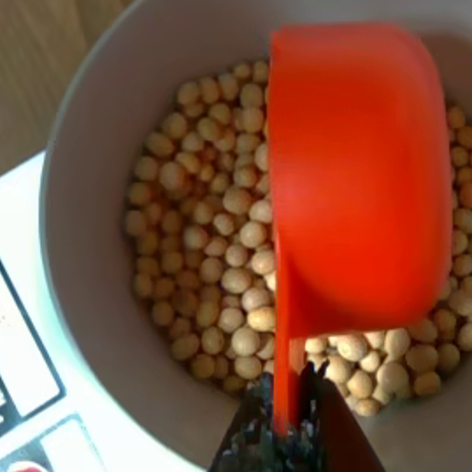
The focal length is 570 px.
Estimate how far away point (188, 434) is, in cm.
11.7
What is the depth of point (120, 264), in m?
0.138
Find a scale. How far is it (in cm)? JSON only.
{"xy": [37, 471], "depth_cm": 17.1}
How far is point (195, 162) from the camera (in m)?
0.147
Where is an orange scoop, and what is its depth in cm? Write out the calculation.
Pixel: (360, 181)
Endpoints: (274, 228), (449, 224)
Size in pixels = √((449 - 274)² + (228 - 224)²) = 175 px
Real size ≈ 3.1 cm
Depth = focal length · real size / size in pixels = 570 · 3.1 / 175 = 10.1 cm
